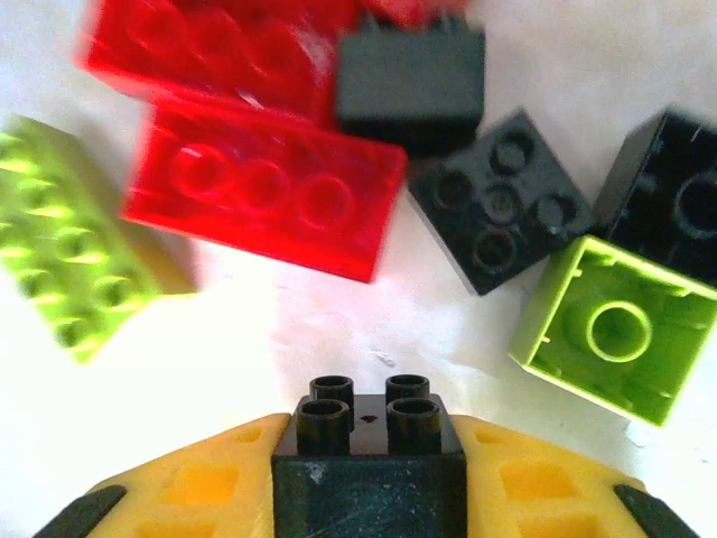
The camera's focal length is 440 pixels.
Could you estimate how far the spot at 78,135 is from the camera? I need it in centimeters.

13.5 centimeters

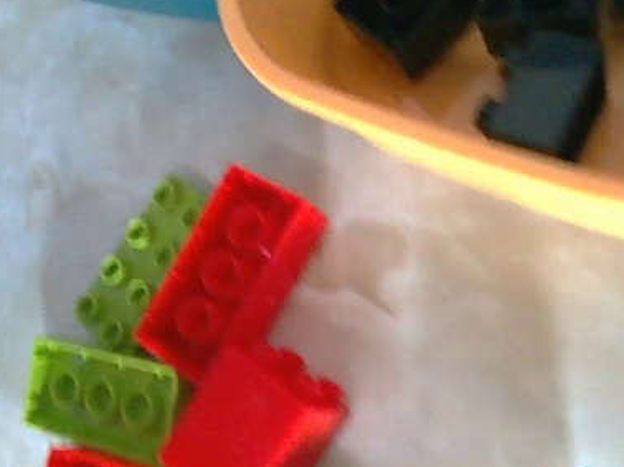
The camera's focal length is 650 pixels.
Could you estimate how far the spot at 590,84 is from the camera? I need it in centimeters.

15.8 centimeters

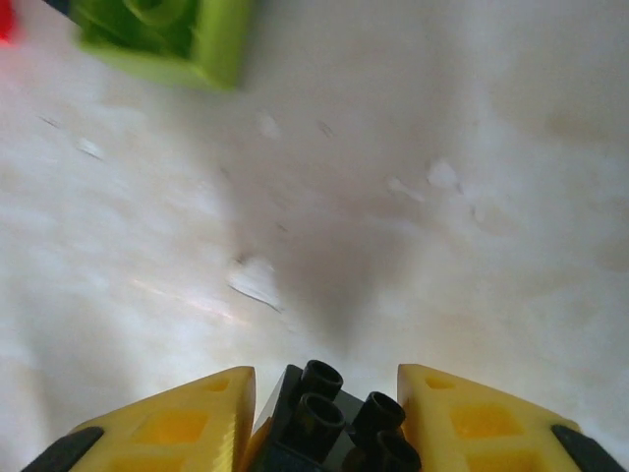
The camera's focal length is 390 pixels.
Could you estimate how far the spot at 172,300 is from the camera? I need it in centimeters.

11.3 centimeters

